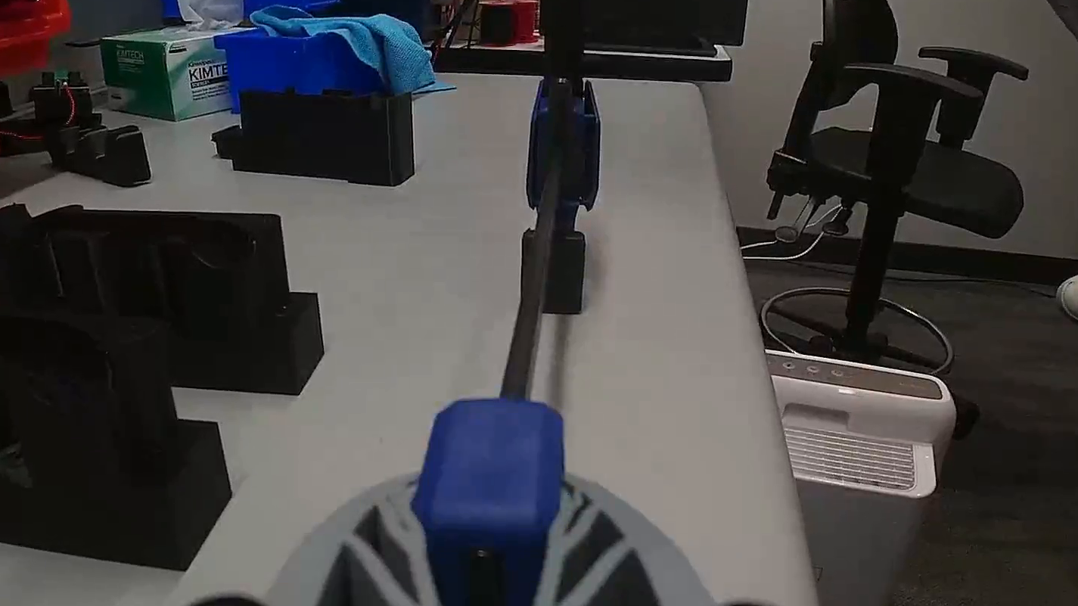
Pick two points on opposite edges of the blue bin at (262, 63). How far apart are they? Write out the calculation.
True size ≈ 12.5 cm
Edges: (227, 72), (355, 54)
Apparent size = √((355 − 227)² + (72 − 54)²) = 129 px
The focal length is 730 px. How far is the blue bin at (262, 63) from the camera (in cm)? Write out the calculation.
Distance = focal length × true size ÷ apparent size = 730 × 12.5 ÷ 129 = 70.7 cm
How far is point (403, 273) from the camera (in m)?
0.36
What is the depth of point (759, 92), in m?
2.45
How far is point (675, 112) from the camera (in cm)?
74.3
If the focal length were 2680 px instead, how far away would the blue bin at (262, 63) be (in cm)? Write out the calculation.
Distance = focal length × true size ÷ apparent size = 2680 × 12.5 ÷ 129 = 259.7 cm
